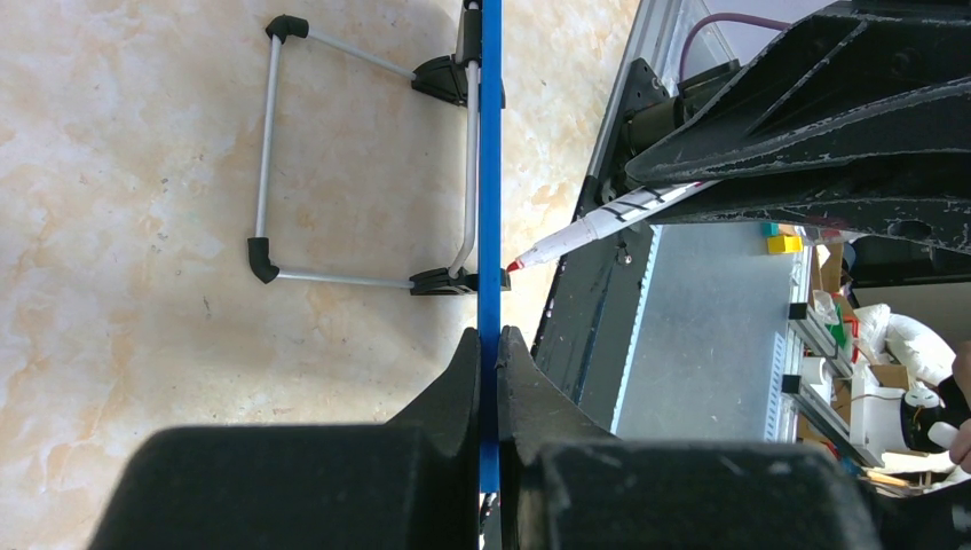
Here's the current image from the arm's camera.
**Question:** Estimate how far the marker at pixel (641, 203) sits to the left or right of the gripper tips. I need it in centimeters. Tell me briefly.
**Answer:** Estimate: 5.0 cm to the right.

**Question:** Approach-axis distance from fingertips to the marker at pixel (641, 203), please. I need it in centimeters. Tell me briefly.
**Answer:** It's 4.4 cm.

